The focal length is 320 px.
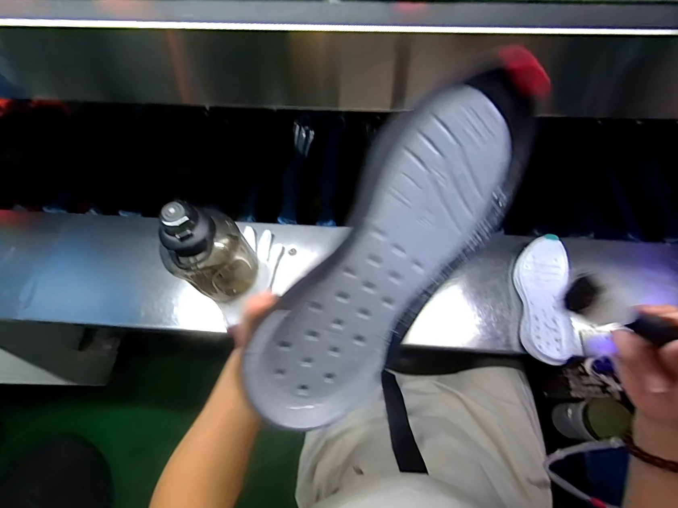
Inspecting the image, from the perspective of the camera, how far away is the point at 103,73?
4.224 ft

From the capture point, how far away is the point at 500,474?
1.427 ft

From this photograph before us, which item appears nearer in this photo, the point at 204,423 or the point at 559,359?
the point at 204,423

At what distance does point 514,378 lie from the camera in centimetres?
60.3

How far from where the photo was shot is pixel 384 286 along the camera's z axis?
26.6cm

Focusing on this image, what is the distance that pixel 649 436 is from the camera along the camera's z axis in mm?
269

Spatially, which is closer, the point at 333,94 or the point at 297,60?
the point at 297,60

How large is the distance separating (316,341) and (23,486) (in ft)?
4.82

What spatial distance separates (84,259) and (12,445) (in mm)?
920

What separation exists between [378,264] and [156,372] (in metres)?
1.22

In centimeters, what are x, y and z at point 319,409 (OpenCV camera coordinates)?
(-1.6, 12.6, 25.7)

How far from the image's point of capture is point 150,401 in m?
1.16

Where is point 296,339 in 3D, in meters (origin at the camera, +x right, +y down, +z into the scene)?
(-0.034, 0.068, 0.256)

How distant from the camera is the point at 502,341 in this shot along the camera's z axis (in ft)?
1.87

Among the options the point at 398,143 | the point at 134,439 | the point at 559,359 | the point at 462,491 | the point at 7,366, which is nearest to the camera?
the point at 398,143

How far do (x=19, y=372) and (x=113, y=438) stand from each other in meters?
0.50

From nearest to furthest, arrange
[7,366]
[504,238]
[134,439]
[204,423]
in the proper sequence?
[204,423] → [504,238] → [7,366] → [134,439]

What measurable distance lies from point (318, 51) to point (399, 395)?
0.71 meters

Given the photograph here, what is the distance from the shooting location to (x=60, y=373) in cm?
89.3

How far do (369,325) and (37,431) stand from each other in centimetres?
147.4

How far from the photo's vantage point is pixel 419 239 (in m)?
0.28

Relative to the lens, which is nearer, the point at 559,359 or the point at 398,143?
the point at 398,143

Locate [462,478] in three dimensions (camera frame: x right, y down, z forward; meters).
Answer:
(0.145, 0.264, 0.375)
